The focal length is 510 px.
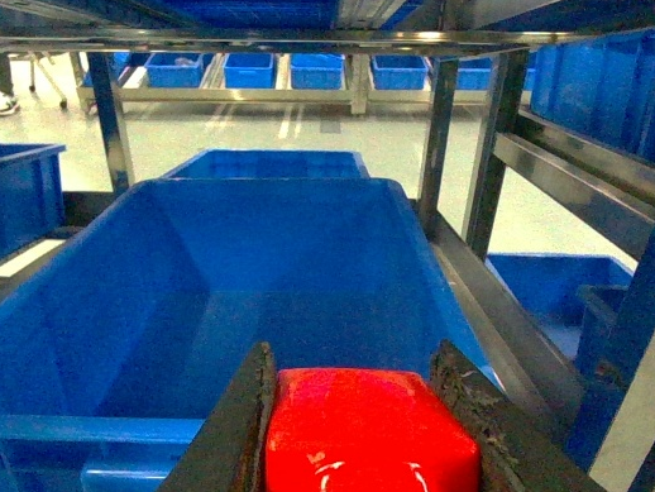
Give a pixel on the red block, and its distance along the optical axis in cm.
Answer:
[369, 450], 7.0 cm

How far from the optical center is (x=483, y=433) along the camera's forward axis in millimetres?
74

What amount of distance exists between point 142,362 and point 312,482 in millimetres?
531

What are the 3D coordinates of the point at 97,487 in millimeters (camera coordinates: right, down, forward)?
(-115, 121, 249)

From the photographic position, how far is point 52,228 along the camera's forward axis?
42.10 inches

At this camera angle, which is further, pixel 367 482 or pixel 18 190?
pixel 18 190

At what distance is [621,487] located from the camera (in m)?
0.412

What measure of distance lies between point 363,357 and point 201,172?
556 mm

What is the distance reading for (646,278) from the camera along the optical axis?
0.347 meters

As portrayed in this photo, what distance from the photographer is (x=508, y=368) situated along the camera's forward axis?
2.026 ft

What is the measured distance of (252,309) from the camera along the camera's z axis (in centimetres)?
66.4

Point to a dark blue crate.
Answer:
(213,310)

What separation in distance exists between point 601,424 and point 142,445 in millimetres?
340

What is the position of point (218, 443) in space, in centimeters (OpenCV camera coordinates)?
(-1.5, 2.7, 6.9)

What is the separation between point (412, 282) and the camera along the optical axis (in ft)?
1.540

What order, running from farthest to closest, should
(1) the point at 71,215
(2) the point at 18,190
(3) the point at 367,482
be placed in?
(1) the point at 71,215 → (2) the point at 18,190 → (3) the point at 367,482

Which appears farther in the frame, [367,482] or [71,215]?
[71,215]

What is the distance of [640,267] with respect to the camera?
1.156ft

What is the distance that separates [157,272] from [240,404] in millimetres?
604
